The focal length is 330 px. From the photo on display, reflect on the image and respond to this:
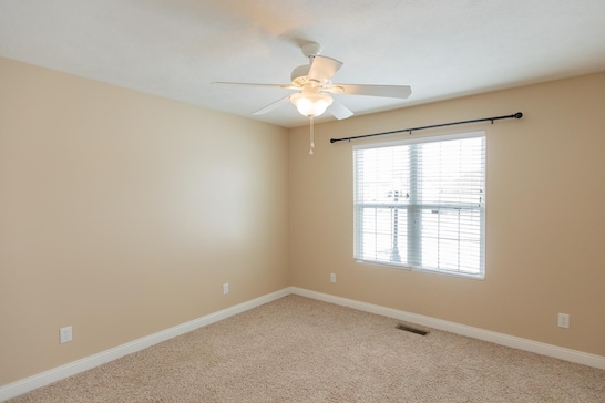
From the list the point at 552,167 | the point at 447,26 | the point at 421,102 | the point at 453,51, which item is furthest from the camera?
the point at 421,102

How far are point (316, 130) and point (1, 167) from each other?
3.16m

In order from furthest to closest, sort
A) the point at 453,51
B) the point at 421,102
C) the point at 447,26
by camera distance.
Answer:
the point at 421,102, the point at 453,51, the point at 447,26

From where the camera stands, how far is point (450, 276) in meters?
3.32

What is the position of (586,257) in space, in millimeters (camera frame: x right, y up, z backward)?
(2322, -457, -2564)

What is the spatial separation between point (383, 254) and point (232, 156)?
2.16m

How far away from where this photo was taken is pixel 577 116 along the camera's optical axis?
2.59 m

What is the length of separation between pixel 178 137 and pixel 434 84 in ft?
8.30

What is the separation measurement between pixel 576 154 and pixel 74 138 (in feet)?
13.4

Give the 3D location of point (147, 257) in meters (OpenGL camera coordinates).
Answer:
(-1.48, -0.54, -3.19)

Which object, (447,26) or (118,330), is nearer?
(447,26)

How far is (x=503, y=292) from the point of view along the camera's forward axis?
2.99 metres

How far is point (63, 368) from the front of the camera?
262 centimetres

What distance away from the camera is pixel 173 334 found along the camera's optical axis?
11.0 ft

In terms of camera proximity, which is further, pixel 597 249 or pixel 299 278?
pixel 299 278

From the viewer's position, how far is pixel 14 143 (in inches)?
95.9

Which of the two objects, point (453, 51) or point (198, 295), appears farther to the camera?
point (198, 295)

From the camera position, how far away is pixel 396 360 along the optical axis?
108 inches

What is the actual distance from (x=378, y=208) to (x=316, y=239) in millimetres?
1009

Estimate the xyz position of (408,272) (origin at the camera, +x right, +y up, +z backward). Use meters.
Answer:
(1.20, -0.81, -3.63)

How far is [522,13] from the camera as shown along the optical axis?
171cm

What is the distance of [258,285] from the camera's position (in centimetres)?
428

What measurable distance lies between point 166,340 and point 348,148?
2911 mm
